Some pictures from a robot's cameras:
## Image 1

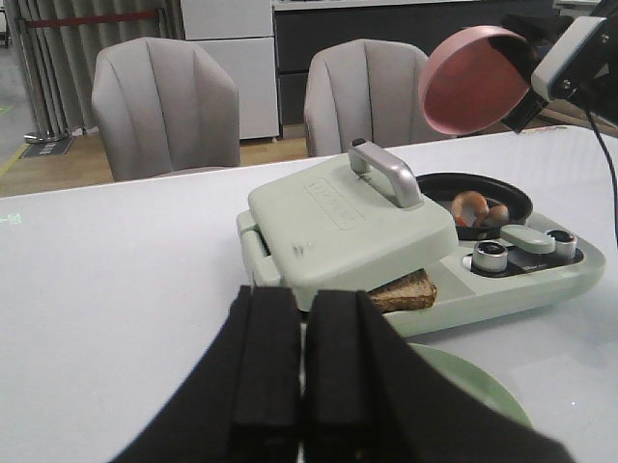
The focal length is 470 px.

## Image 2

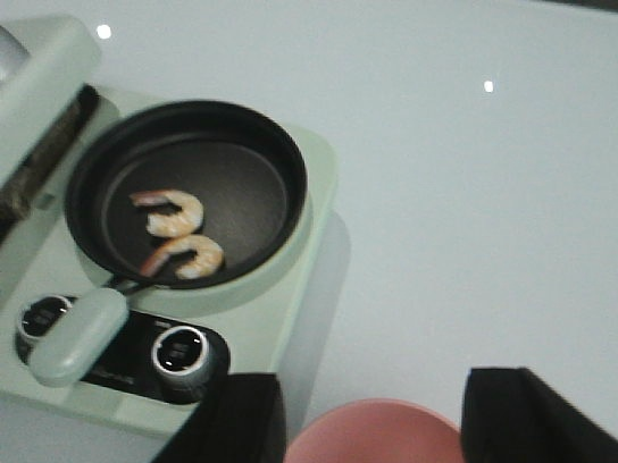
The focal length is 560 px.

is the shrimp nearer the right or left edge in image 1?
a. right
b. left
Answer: a
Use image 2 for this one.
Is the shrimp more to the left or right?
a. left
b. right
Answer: a
